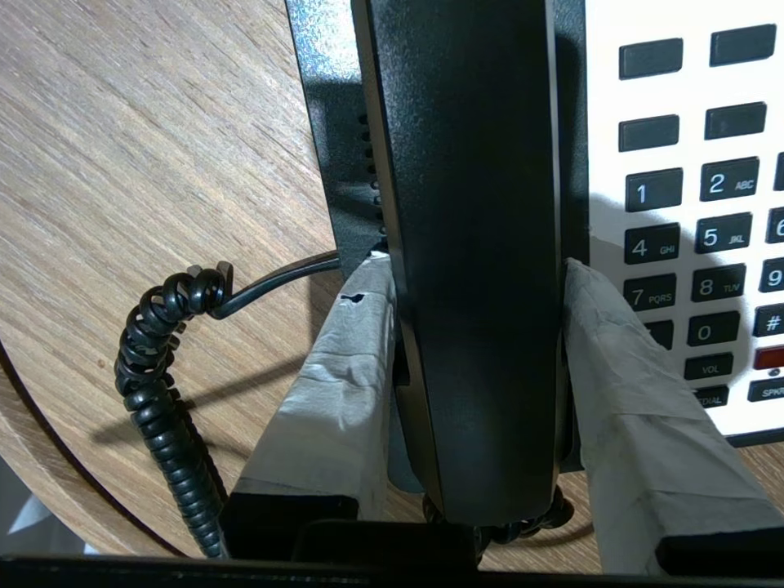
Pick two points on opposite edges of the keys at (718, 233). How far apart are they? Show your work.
Actual span: about 1.4 cm
Opposite edges: (696, 237), (751, 228)
Apparent span = sqrt((751 - 696)^2 + (237 - 228)^2) = 56 px
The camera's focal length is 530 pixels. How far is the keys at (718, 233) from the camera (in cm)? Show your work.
Distance from the camera = focal length * actual span / apparent span = 530 * 1.4 / 56 = 13.2 cm
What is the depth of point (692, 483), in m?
0.082
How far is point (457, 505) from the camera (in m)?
0.155
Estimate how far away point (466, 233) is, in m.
0.124
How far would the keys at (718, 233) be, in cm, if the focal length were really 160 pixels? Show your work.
Distance from the camera = focal length * actual span / apparent span = 160 * 1.4 / 56 = 4.0 cm
